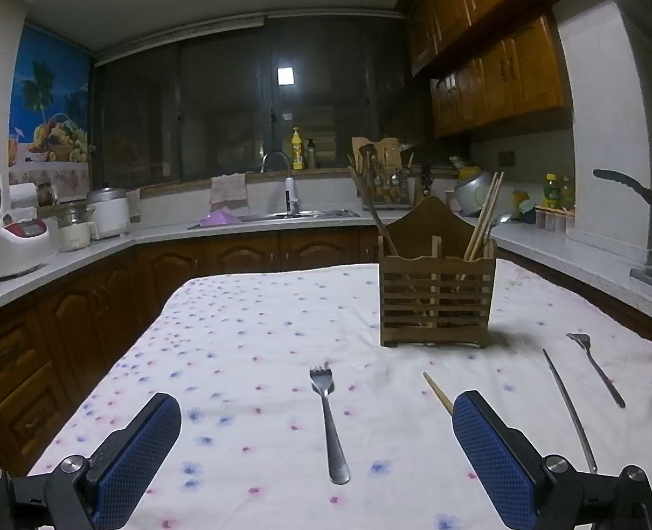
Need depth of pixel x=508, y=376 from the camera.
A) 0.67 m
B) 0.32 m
B)
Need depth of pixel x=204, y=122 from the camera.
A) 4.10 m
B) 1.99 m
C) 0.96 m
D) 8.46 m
B)
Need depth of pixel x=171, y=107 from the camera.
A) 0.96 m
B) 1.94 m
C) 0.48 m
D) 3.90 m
B)
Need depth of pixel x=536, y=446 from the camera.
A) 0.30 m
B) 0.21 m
B)
